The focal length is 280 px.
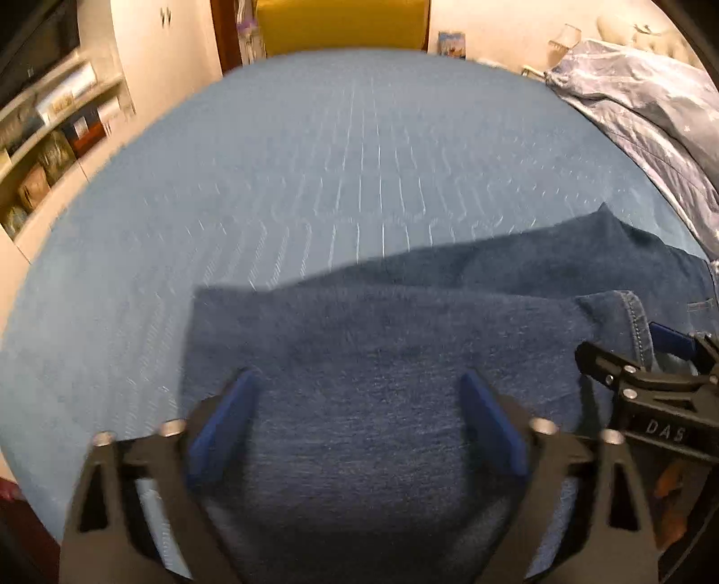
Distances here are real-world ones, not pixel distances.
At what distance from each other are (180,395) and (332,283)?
0.107m

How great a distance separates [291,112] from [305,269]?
1.052 ft

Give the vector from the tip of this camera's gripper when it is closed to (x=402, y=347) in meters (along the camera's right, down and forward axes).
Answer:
(0.021, -0.011, 0.001)

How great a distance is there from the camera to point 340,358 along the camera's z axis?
0.130 meters

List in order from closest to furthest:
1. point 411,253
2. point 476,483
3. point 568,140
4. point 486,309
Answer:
point 476,483 < point 486,309 < point 411,253 < point 568,140

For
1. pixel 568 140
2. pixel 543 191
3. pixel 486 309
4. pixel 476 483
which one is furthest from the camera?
pixel 568 140

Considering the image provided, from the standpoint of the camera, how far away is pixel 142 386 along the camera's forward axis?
0.120 m

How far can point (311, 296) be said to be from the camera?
0.496 feet

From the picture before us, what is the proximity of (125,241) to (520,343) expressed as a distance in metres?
0.328

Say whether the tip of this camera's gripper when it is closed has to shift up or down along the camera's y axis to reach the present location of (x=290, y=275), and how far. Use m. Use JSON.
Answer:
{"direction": "up", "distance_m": 0.048}

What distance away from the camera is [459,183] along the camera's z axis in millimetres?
216

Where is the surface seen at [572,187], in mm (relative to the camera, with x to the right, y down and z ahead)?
(243, -126, 230)

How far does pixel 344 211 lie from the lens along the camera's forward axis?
0.635 ft

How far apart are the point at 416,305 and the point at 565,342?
0.092 meters

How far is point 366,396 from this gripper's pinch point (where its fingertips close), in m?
0.017

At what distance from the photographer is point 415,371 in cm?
12.4

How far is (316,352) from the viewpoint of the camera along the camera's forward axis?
13.2 centimetres

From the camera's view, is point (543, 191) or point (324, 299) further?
point (543, 191)

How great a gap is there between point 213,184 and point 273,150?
0.247ft

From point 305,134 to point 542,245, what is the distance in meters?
0.271

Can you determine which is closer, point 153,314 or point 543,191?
point 153,314

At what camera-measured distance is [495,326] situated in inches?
5.34

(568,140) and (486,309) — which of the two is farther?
(568,140)

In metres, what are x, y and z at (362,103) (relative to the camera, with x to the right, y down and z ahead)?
(0.005, -0.291, 0.346)

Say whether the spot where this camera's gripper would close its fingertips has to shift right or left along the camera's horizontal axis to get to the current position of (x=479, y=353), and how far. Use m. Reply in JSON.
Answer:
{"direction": "right", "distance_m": 0.060}

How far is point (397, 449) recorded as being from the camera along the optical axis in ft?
0.336

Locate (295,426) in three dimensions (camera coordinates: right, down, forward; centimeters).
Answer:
(-2.8, 5.6, 10.9)
